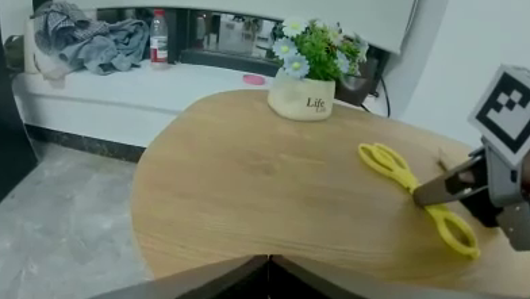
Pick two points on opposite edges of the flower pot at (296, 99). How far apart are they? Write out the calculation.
Actual size ≈ 12.2 cm
Edge pixels: (269, 91), (332, 104)
Apparent size = √((332 - 269)² + (104 - 91)²) = 64 px
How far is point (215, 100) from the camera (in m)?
0.381
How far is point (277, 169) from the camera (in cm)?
24.0
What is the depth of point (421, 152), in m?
0.363
